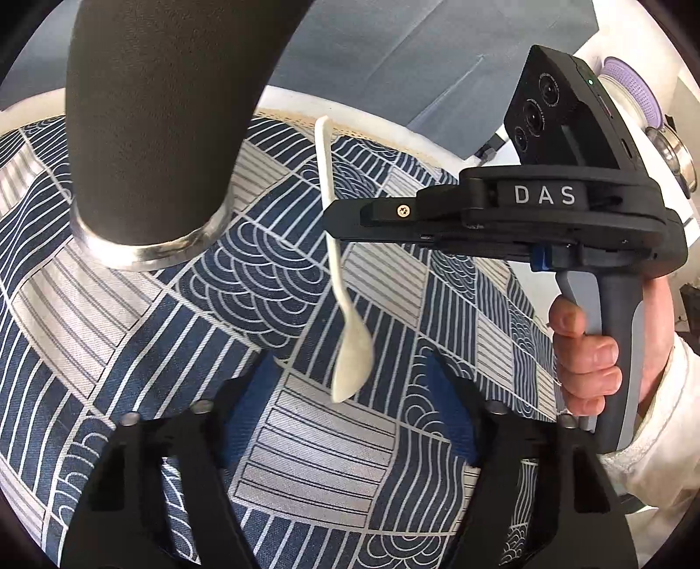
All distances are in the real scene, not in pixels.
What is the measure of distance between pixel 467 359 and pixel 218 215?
0.22 meters

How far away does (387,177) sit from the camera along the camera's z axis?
11.67 inches

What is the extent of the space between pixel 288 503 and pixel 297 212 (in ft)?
0.61

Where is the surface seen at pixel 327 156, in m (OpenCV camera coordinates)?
(-0.012, -0.066, 0.128)

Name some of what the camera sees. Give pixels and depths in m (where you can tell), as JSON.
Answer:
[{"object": "tall black mesh holder", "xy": [149, 123]}, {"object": "cream plastic spoon", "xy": [337, 263]}, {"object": "patterned tablecloth", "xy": [306, 460], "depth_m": 0.111}, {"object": "purple strainer", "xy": [630, 88]}]

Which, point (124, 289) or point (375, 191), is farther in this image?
point (375, 191)

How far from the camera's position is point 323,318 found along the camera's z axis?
0.524 ft

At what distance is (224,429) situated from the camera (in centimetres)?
6.8

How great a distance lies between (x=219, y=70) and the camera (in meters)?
0.06

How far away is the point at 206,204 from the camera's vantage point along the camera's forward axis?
123mm

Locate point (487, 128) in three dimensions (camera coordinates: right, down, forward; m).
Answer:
(0.323, -0.363, 0.492)

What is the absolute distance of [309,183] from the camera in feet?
0.72

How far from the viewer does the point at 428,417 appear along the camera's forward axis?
0.16m

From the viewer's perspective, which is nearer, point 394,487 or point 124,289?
point 124,289

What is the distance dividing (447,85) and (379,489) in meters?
0.54

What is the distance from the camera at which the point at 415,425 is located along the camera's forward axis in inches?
6.05

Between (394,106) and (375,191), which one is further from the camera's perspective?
(394,106)

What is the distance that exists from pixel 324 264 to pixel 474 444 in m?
0.14
